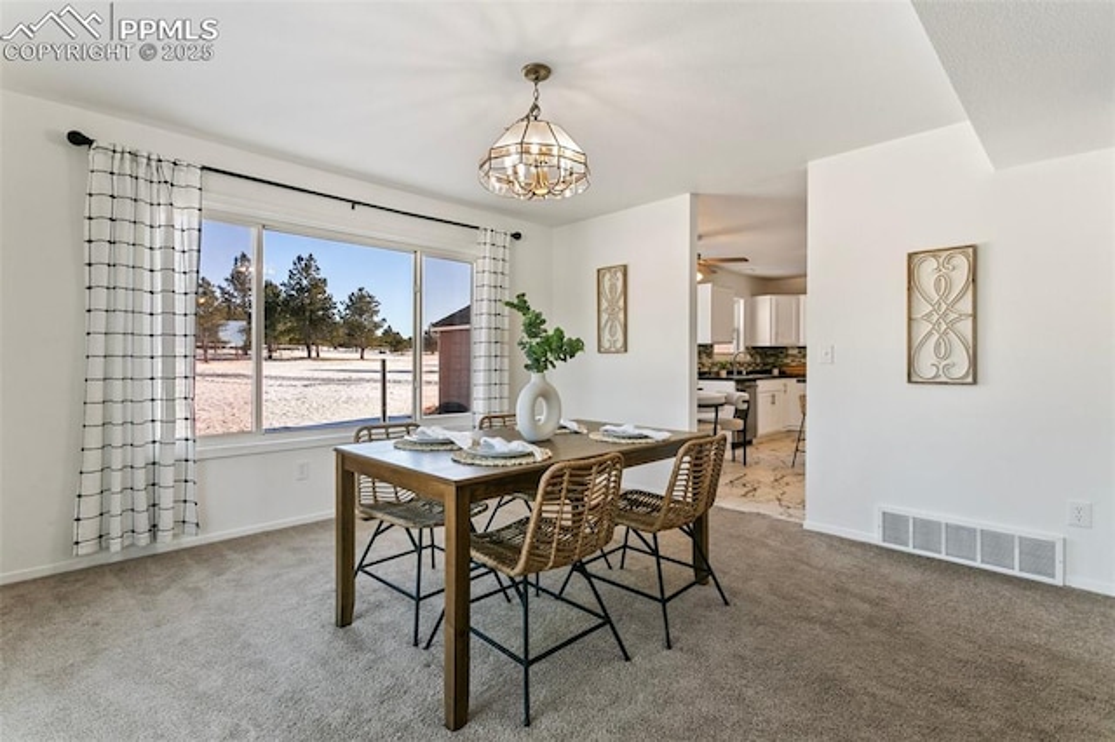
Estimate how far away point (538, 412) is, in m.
2.447
